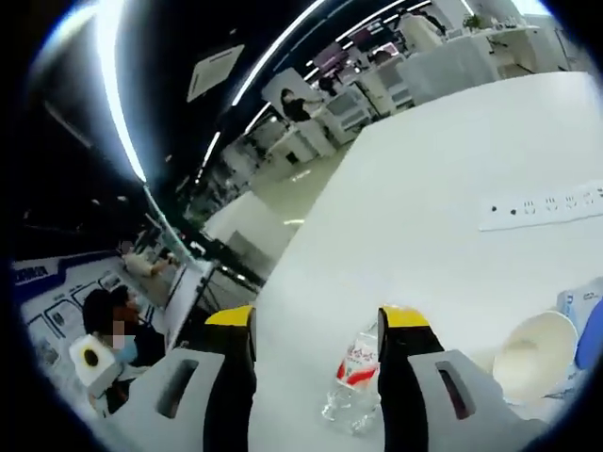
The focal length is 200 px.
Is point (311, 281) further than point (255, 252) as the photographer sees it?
No

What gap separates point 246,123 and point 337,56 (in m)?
2.972

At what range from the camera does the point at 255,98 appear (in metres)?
4.221

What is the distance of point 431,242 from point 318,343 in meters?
0.228

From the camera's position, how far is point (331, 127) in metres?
3.074

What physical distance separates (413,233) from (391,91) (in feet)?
6.848

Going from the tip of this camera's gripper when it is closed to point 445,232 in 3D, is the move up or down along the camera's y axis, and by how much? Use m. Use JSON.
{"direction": "up", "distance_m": 0.037}

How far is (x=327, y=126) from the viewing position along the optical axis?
3.197 m

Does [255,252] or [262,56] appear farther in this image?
[262,56]

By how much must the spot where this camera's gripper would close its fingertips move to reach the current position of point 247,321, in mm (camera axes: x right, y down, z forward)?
(-44, -4, -41)

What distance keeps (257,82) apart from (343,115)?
10.110ft

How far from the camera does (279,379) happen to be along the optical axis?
0.822 feet

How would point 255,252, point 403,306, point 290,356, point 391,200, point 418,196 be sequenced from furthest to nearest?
point 255,252 > point 391,200 > point 418,196 > point 290,356 > point 403,306

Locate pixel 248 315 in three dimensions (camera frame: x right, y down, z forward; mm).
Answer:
(-34, 52, 94)

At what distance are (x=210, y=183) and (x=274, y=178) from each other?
1669 mm

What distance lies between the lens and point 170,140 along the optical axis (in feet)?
10.284

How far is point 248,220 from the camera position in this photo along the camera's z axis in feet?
5.986

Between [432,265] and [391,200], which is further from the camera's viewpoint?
[391,200]

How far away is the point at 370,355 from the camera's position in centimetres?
15.5

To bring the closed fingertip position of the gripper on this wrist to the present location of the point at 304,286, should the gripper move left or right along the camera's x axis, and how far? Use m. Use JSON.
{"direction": "left", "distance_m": 0.027}

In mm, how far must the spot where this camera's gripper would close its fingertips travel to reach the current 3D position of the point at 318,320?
205

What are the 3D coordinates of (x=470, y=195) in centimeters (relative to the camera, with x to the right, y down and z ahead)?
(25.2, -3.9, 24.3)

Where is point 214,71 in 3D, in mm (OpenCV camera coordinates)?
(-1478, -2237, 2097)

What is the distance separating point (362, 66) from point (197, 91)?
2588 millimetres

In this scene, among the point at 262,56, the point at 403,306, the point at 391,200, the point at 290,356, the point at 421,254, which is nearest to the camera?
the point at 403,306

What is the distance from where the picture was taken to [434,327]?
17.2 cm

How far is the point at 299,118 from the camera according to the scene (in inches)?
123.34
